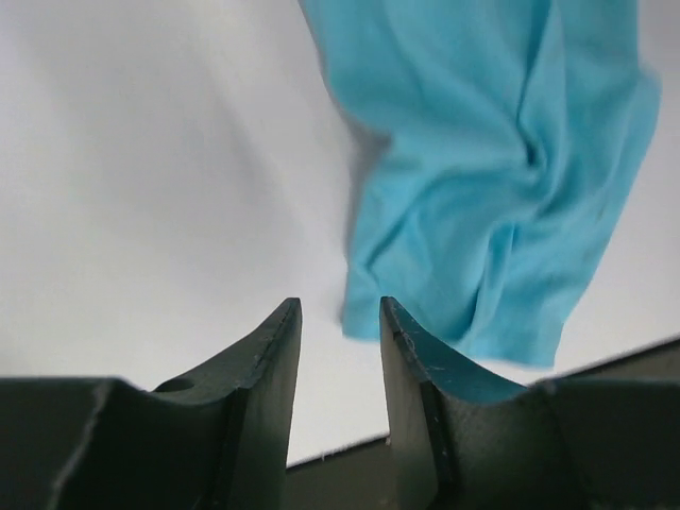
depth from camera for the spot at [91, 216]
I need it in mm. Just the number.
228
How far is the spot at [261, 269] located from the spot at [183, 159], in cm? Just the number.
7.4
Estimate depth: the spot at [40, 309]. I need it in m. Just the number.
0.248
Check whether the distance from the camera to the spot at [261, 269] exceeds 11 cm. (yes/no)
Yes
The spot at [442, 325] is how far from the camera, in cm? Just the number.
23.0
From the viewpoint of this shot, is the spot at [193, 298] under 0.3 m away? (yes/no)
Yes
